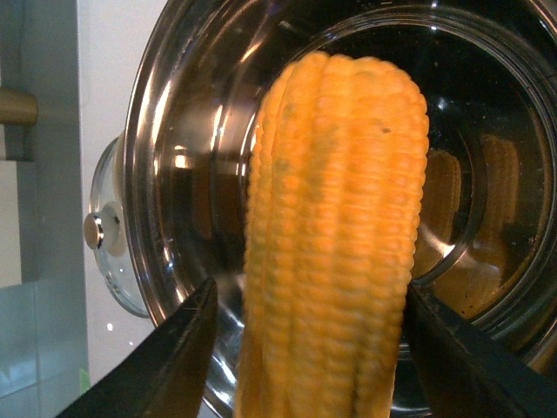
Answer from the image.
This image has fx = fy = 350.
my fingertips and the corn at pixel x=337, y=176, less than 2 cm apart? no
